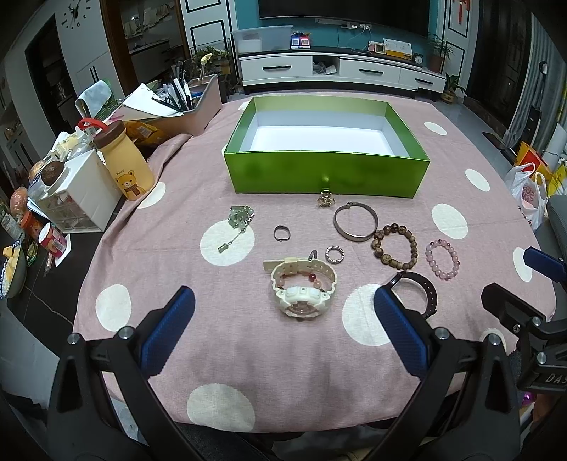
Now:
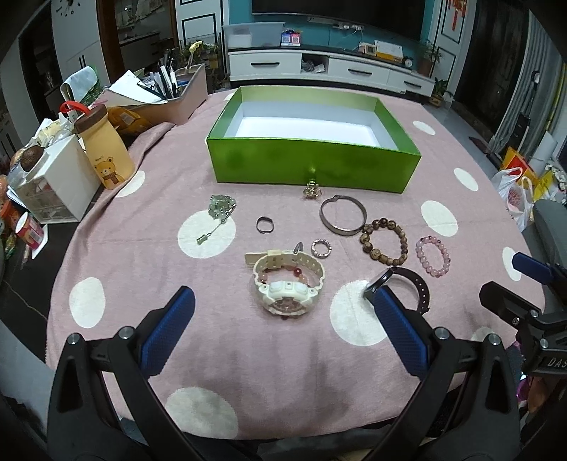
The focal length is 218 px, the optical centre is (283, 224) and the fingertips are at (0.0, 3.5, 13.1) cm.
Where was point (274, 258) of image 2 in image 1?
[290, 265]
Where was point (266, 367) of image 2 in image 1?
[283, 365]
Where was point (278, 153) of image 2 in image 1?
[293, 164]
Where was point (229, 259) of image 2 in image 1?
[249, 265]
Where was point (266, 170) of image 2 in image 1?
[282, 180]
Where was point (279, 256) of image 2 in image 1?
[294, 263]
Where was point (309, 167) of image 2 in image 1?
[322, 177]
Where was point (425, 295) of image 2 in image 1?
[432, 298]
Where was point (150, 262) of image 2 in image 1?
[175, 270]
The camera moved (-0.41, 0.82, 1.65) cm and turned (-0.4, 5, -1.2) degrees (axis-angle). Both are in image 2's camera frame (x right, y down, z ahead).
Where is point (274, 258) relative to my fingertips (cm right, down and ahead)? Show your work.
Match in image 1: (290, 265)
Lens distortion: small
Without the rotation = (290, 265) rotated by (0.4, -5, 1.2) degrees = (270, 263)
Disparity in y = 263 − 258 = 5 px, too small to triangulate
Estimated depth ≈ 20.4 cm
Right of the camera = (x − centre x) × depth / focal length = (274 − 283) × 20.4 / 218 = -0.8 cm
Down from the camera = (y − centre y) × depth / focal length = (258 − 224) × 20.4 / 218 = 3.2 cm
Offset = (right, down, depth) − fingertips = (-0.8, 3.2, 20.4) − (0.0, 3.5, 13.1) = (-0.8, -0.3, 7.3) cm
Would the fingertips close on that exact spot? no
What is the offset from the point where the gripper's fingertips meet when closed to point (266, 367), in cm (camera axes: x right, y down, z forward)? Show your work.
Match in image 1: (283, 365)
Lens distortion: too large to triangulate
Estimated depth ≈ 16.3 cm
Right of the camera ≈ -1.5 cm
Down from the camera ≈ 12.7 cm
Offset = (right, down, depth) − fingertips = (-1.5, 12.7, 16.3) − (0.0, 3.5, 13.1) = (-1.5, 9.2, 3.2) cm
Would the fingertips close on that exact spot? no
